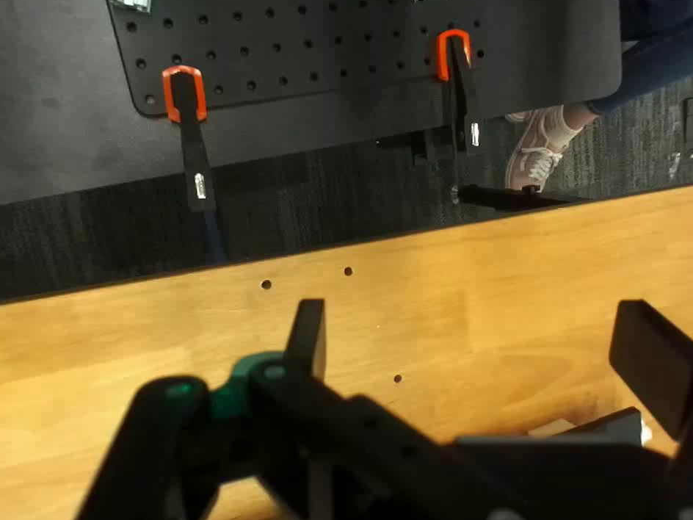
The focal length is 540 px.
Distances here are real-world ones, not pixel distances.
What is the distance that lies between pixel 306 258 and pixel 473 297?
7.42 inches

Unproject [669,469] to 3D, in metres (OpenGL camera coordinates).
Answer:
(0.047, -0.031, -0.076)

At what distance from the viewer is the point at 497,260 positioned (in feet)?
1.892

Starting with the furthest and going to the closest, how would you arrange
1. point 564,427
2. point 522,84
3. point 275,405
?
point 564,427 → point 522,84 → point 275,405

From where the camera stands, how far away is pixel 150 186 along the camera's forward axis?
1.293 meters

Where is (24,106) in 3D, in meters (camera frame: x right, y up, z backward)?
(-0.262, 0.126, -0.454)

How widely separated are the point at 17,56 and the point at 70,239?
91.0cm

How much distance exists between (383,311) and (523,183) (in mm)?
913

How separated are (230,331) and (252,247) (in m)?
0.885

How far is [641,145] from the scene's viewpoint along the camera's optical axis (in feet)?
5.382

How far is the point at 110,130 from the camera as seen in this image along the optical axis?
474 mm

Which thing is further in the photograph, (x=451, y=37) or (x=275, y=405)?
(x=451, y=37)

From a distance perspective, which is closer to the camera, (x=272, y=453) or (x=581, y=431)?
(x=272, y=453)

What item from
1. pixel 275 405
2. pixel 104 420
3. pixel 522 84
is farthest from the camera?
pixel 522 84

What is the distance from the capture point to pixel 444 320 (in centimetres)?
57.3

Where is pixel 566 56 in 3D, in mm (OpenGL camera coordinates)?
(243, 225, -585)

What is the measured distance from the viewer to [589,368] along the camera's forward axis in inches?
24.93

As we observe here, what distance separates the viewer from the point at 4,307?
1.521ft

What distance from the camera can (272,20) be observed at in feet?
1.598

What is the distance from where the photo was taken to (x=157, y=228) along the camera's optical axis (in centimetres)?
131.1

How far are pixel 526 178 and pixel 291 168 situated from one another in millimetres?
592

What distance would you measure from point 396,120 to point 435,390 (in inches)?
11.44

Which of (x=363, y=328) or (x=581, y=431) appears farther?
(x=581, y=431)
